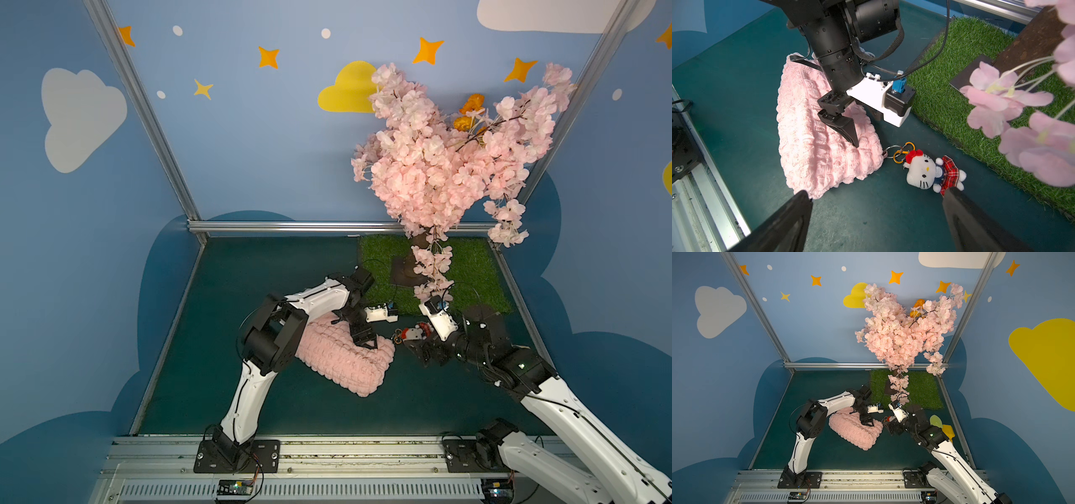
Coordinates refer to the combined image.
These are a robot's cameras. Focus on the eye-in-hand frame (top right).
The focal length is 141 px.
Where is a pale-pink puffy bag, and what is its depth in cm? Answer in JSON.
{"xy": [813, 148], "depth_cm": 23.8}
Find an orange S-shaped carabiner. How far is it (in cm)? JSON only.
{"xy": [903, 152], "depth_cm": 29.6}
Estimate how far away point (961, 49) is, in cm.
39.0
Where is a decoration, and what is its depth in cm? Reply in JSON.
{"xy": [925, 172], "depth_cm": 25.5}
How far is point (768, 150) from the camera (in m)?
0.318
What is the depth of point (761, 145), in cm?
32.4
